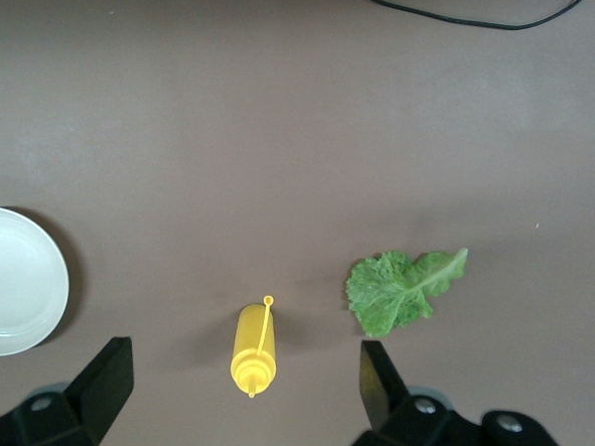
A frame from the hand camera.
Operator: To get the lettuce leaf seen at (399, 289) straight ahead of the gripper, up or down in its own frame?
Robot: Down.
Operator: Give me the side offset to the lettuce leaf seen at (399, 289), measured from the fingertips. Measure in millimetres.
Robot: 182 mm right.
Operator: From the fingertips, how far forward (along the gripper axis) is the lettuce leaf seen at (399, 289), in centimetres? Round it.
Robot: About 35 cm.
